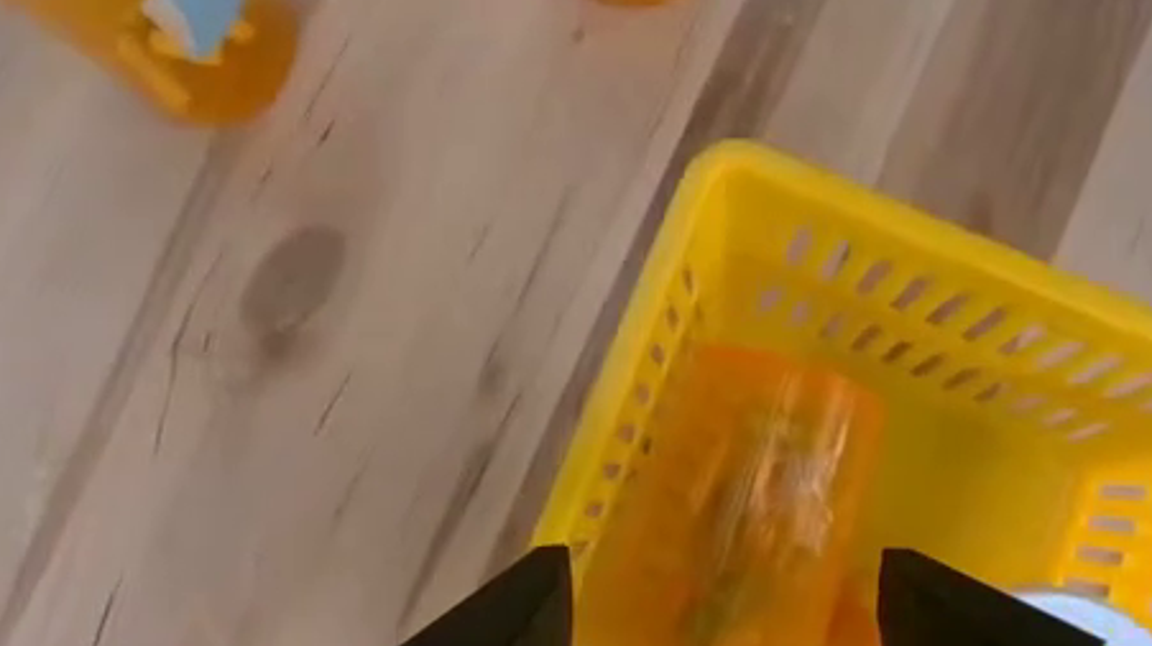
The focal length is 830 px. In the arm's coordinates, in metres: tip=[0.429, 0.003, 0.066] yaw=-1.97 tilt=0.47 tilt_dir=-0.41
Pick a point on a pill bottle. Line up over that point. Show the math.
Pill bottle: pixel (726, 522)
Going straight down, the gripper lands at: (719, 563)
Offset right in the image ~ 0.001 m
Offset up in the image ~ 0.007 m
Image right, in the arm's axes = (cos(yaw), sin(yaw)) = (cos(-1.97), sin(-1.97)) = (-0.389, -0.921)
Image up, in the arm's axes = (-sin(yaw), cos(yaw)) = (0.921, -0.389)
Move = offset right * image right + offset up * image up = 0.001 * (-0.389, -0.921) + 0.007 * (0.921, -0.389) = (0.006, -0.004) m
Goal = tip + move = (0.429, 0.003) + (0.006, -0.004) = (0.435, -0.001) m
Length of the move = sqrt(0.006**2 + (-0.004)**2) = 0.007 m
Already lined up (within 0.02 m)? 0.007 < 0.02, so yes
